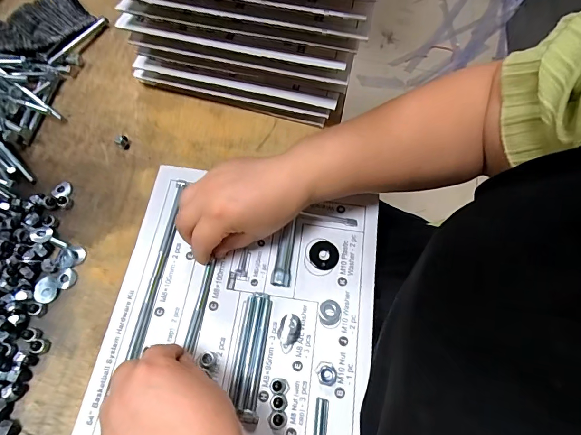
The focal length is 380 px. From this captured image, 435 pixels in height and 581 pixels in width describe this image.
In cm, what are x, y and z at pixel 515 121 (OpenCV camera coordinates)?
(16.8, -7.2, 28.4)

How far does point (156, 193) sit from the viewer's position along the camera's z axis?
1.324 ft

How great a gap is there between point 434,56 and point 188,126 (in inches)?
57.72

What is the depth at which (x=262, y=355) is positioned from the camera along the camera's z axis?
1.120 feet

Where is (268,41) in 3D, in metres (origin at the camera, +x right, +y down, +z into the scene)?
(-0.022, -0.173, 0.373)

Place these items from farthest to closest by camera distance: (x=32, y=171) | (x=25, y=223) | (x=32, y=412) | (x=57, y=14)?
1. (x=57, y=14)
2. (x=32, y=171)
3. (x=25, y=223)
4. (x=32, y=412)

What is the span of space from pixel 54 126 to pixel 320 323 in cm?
38.2

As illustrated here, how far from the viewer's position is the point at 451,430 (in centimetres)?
18.2

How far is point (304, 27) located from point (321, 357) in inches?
11.95

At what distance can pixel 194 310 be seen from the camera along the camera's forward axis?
35.5cm

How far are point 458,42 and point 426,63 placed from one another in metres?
0.186

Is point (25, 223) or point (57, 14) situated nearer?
point (25, 223)

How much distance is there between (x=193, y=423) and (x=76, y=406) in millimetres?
157

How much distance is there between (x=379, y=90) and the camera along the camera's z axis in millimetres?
1519

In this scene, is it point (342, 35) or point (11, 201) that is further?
point (11, 201)

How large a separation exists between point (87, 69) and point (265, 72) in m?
0.252

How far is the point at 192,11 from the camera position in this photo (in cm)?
35.6

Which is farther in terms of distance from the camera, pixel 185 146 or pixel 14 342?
pixel 185 146

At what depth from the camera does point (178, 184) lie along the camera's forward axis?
401 mm

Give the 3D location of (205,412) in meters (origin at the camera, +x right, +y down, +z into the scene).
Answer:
(-0.053, 0.123, 0.236)

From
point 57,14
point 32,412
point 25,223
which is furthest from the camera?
point 57,14

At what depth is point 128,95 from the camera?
0.475 meters

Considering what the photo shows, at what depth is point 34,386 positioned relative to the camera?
323 millimetres
